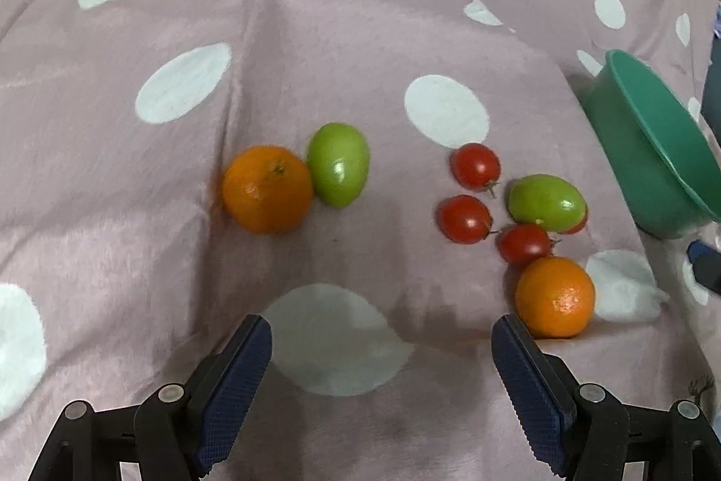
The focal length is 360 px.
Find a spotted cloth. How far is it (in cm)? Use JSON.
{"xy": [142, 41], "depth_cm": 20.2}
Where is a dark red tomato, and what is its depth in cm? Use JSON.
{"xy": [463, 217], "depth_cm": 19.9}
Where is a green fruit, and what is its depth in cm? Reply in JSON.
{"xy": [339, 153], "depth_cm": 18.2}
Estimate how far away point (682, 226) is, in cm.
24.4
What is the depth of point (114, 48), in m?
0.193
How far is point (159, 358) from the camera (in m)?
0.114
